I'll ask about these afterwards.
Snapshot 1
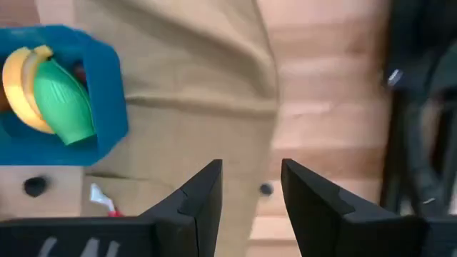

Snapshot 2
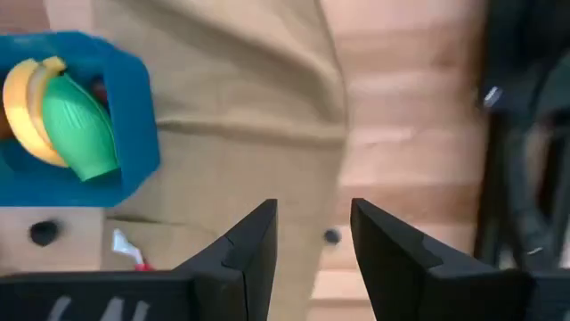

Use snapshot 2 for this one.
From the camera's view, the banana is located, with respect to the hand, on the left.
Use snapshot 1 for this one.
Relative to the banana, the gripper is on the right.
